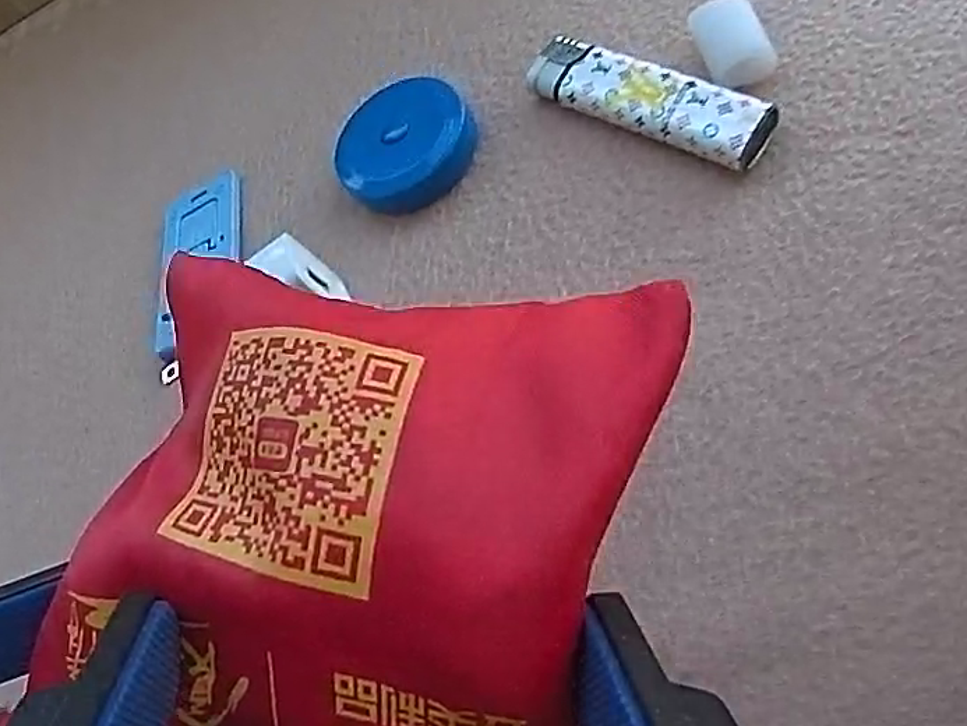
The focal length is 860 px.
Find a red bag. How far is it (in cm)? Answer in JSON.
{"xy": [374, 506], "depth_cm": 10.9}
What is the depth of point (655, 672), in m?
0.097
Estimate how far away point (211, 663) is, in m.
0.115
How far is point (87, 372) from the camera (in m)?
0.346
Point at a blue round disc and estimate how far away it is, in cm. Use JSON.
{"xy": [405, 147], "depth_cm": 27.4}
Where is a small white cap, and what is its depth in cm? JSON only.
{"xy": [730, 39], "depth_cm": 22.3}
